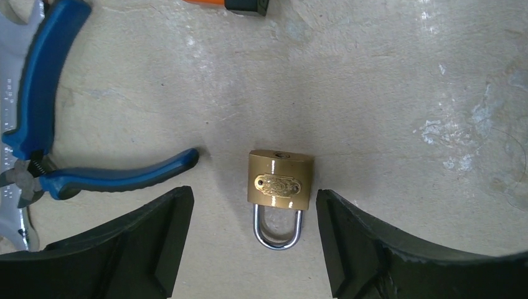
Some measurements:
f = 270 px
What's the brass padlock's width in millimeters? Roughly is fine. Digits only. -> 36
depth from camera for the brass padlock
In millimeters, please. Roughly is fine. Digits only. -> 149
